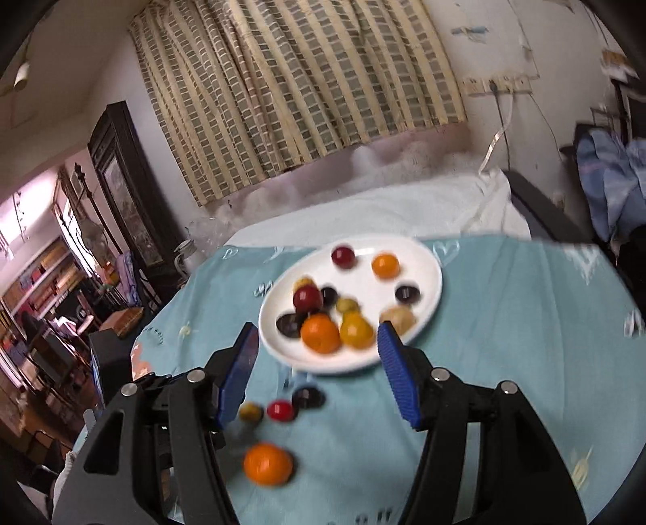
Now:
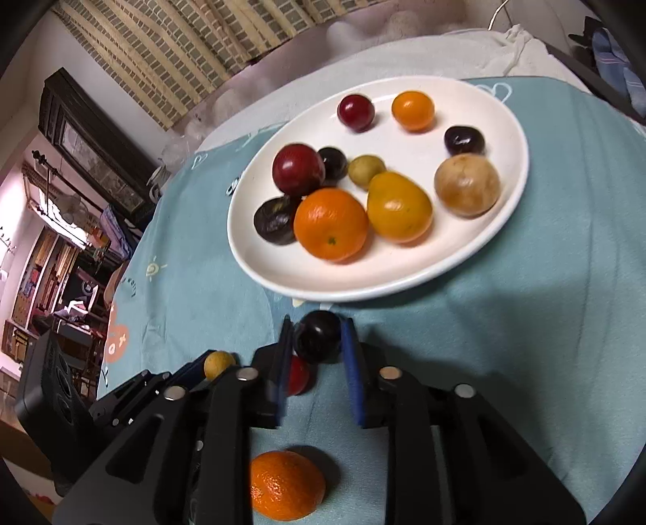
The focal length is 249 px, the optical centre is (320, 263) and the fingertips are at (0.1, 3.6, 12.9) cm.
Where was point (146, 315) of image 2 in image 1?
[176, 363]
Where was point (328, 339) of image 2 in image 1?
[310, 401]
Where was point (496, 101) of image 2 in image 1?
[436, 265]
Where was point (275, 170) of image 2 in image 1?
[295, 299]
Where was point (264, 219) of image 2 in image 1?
[283, 324]
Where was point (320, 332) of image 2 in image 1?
[307, 398]
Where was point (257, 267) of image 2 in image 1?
[274, 348]
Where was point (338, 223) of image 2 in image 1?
[323, 335]
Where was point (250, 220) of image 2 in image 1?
[273, 320]
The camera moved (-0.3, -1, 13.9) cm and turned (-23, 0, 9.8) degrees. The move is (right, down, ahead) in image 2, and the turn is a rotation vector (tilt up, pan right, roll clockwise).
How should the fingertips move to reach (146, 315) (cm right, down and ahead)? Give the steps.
In image 1: (176, 363)
Lens distortion: too large to triangulate
Depth ≈ 26.5 cm
Right of the camera ≈ -22.9 cm
Down from the camera ≈ 6.8 cm
From the fingertips = (right, down, depth) - fingertips = (-22.9, 6.8, 26.5) - (0.1, 3.6, 12.9) = (-23.0, 3.2, 13.6) cm
If I closed now, would that point be between the fingertips? no
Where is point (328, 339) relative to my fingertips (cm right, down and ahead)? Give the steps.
In image 1: (310, 401)
Lens distortion: too large to triangulate
Depth ≈ 12.1 cm
Right of the camera = (x - centre x) · depth / focal length = (328 - 320) · 12.1 / 249 = 0.4 cm
Down from the camera = (y - centre y) · depth / focal length = (339 - 263) · 12.1 / 249 = 3.7 cm
From the fingertips = (right, down, depth) - fingertips = (0.4, 3.7, 12.1) - (0.1, 3.6, 12.9) = (0.3, 0.1, -0.8) cm
If I closed now, would that point be between the fingertips? yes
